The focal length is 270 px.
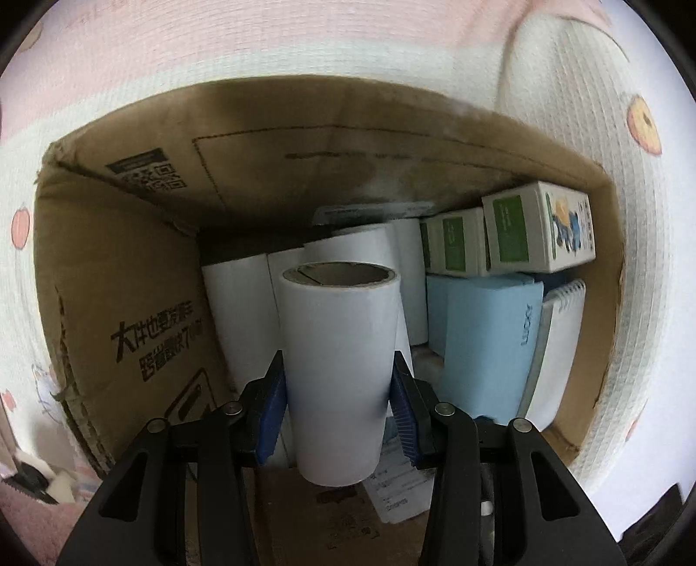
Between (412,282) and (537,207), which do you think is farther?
(412,282)

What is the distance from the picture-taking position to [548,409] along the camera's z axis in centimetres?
15.3

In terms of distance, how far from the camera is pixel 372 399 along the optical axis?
94mm

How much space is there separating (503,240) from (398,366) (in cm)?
9.7

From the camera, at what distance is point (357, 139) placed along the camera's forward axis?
0.303 feet

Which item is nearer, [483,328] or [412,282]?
[483,328]

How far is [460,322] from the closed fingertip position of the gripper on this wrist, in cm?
7.4

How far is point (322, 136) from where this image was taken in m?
0.087

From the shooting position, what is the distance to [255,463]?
6.4 cm

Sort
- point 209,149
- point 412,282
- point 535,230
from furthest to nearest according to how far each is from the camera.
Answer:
point 412,282 → point 535,230 → point 209,149

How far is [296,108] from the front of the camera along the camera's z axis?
0.224 ft

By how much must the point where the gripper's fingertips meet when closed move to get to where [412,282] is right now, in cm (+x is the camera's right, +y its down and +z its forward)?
(5.1, -4.0, 6.6)

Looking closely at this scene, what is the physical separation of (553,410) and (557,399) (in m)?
0.012

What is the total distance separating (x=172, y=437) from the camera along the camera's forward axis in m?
0.064

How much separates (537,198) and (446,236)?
2.84 inches

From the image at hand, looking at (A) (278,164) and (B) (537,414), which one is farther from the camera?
(B) (537,414)

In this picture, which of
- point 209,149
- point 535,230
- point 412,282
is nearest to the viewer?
point 209,149

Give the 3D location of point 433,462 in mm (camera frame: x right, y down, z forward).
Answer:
(26, 51, 64)

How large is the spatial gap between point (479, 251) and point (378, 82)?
0.390 ft

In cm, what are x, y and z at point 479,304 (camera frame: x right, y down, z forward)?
(7.4, 0.8, 13.3)

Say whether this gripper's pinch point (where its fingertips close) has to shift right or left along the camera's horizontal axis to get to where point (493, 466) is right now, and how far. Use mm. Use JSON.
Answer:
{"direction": "right", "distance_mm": 50}

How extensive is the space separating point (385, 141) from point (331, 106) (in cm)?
3.2

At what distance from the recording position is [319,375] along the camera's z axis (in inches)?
3.55

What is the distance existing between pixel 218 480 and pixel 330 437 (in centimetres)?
5.2

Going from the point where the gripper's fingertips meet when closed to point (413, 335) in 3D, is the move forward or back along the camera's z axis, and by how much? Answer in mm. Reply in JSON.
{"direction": "forward", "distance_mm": 68}

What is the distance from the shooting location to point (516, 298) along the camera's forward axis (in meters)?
0.125

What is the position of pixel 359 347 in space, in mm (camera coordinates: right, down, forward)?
(5, 19, 88)
